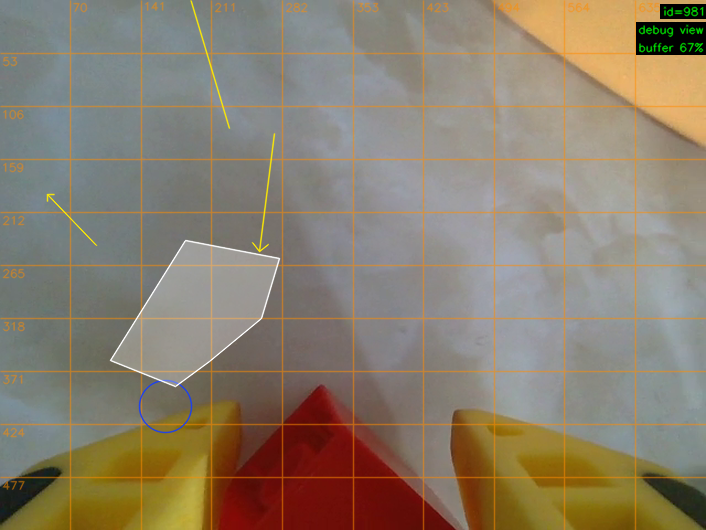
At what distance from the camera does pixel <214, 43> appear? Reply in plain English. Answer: Around 101 mm.
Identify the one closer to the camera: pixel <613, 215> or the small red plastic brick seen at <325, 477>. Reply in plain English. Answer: The small red plastic brick seen at <325, 477> is closer to the camera.
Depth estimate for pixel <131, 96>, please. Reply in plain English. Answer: Close to 96 mm.
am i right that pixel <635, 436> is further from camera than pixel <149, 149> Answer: yep
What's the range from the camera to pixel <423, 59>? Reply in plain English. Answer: Around 115 mm.
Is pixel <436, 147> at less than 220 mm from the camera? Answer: yep
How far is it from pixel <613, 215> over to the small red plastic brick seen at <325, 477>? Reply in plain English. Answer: roughly 111 mm
